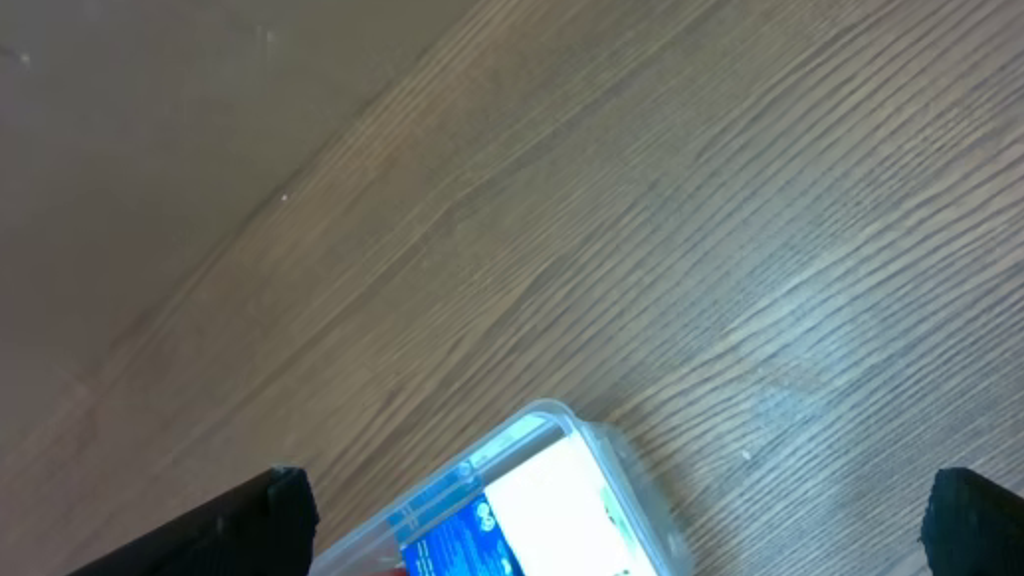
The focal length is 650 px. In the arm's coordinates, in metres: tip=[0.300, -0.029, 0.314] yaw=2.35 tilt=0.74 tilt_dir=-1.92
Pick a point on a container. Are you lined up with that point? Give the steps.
Container: pixel (414, 519)
Going straight down, the gripper lands at: (808, 440)
Gap right in the image: about -0.250 m
Gap up in the image: about -0.054 m
Image right, in the arm's axes = (cos(yaw), sin(yaw)) = (cos(2.35), sin(2.35)) = (-0.703, 0.711)
Image up, in the arm's axes = (-sin(yaw), cos(yaw)) = (-0.711, -0.703)
Move = gap right * image right + gap up * image up = -0.250 * (-0.703, 0.711) + (-0.054) * (-0.711, -0.703) = (0.214, -0.140) m
New position = tip + move = (0.300, -0.029) + (0.214, -0.140) = (0.514, -0.169) m
Distance to move = sqrt(0.214^2 + (-0.140)^2) = 0.256 m
Lined up (within 0.02 m)? 0.256 >= 0.02, so no
